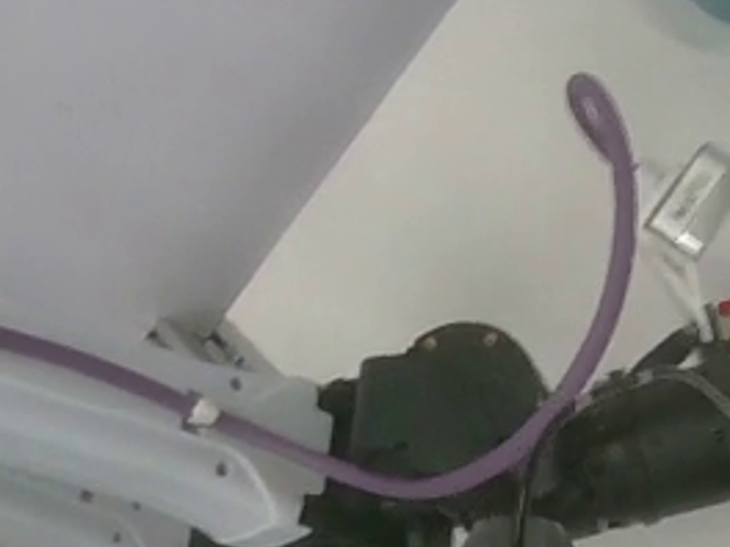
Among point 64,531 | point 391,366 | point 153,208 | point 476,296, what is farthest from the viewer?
point 153,208

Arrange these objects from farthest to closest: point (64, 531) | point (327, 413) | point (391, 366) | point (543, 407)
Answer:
point (64, 531), point (327, 413), point (391, 366), point (543, 407)

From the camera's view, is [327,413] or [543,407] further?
[327,413]

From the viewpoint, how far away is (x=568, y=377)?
1.177 ft

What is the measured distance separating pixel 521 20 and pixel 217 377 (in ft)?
1.518

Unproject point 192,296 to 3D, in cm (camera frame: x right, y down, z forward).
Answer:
(-13.6, 2.1, 89.9)

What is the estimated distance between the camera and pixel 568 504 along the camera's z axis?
16.18 inches

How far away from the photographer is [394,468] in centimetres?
38.9

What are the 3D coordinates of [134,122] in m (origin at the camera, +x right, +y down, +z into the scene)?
(-0.160, -0.104, 0.817)

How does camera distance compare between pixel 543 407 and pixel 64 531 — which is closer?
pixel 543 407

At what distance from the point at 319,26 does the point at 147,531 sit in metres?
0.466

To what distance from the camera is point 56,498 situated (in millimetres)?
485

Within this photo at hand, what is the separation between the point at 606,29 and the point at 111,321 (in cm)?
43.4

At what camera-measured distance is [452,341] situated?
0.384 m

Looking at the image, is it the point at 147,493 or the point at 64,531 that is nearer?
the point at 147,493

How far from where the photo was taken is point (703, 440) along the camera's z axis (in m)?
0.396

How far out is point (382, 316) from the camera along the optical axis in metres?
0.742

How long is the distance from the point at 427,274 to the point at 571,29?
19.5cm

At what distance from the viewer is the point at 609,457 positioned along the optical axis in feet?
1.332

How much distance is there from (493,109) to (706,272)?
231 millimetres

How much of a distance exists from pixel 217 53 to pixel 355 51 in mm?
114

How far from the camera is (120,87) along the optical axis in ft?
2.635

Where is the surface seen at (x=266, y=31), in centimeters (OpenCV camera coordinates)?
(-6.9, -17.4, 83.9)
